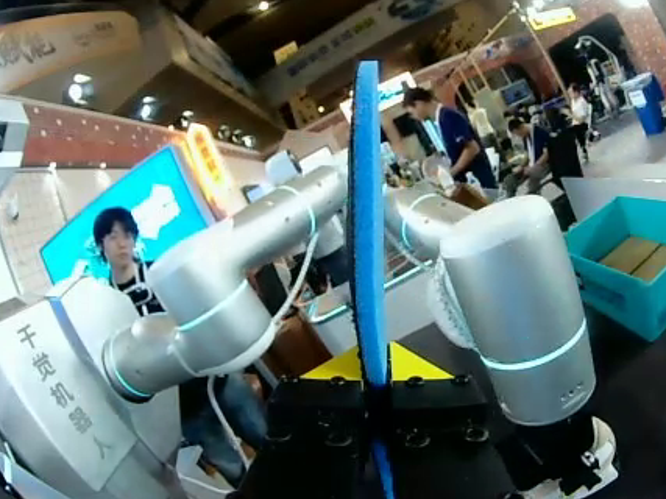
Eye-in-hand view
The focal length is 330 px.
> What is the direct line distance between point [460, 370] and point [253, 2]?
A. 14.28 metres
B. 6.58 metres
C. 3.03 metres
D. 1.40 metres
B.
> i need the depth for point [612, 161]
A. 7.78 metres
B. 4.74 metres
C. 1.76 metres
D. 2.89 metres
D.
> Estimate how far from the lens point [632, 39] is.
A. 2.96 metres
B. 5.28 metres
A.
